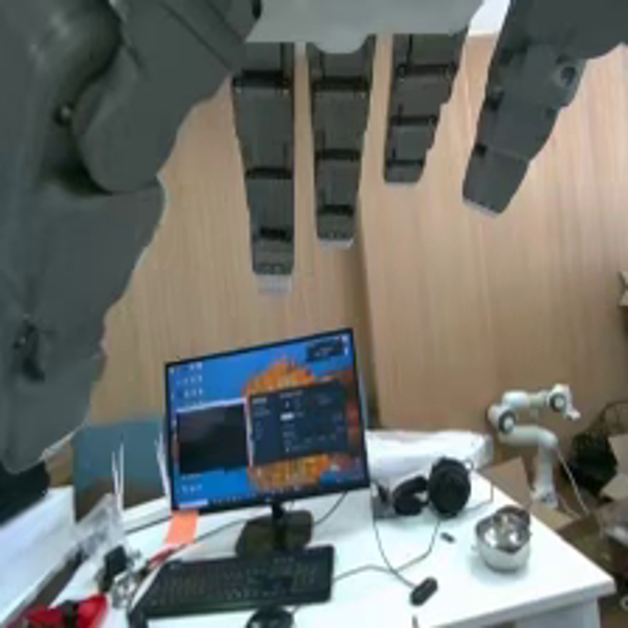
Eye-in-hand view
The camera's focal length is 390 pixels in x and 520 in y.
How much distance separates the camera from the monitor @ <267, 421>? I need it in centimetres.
105.0 centimetres
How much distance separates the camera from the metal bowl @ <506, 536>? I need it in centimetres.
78.7 centimetres
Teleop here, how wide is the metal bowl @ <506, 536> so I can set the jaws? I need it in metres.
0.099 metres
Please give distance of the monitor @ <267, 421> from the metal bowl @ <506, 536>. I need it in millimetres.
601 millimetres
